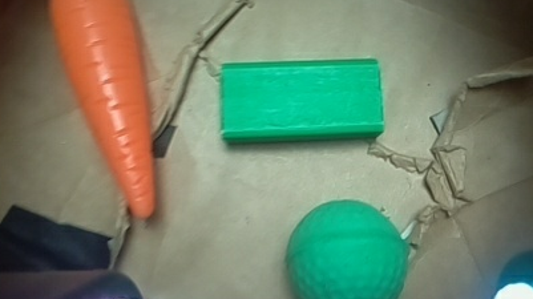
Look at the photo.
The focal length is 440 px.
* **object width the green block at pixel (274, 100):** 30 mm
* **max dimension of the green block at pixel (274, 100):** 60 mm
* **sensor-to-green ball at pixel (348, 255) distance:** 137 mm
